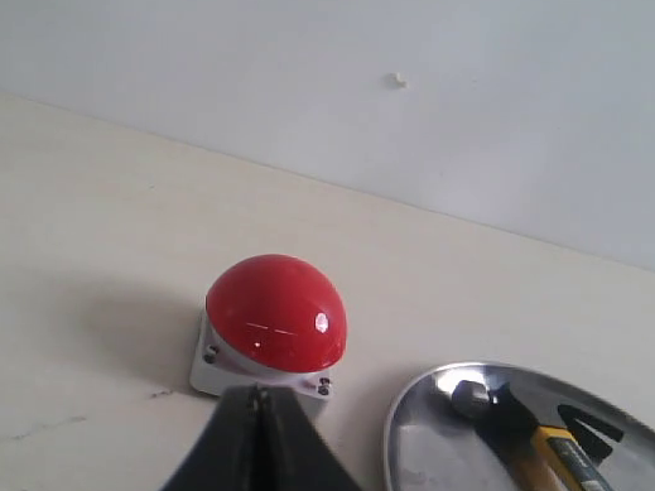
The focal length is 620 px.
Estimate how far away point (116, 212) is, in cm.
52.1
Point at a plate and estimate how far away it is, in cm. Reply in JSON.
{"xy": [448, 484], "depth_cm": 37.0}
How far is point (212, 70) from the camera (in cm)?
62.2
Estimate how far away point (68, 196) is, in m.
0.521
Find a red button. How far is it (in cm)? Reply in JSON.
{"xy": [273, 309], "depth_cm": 34.9}
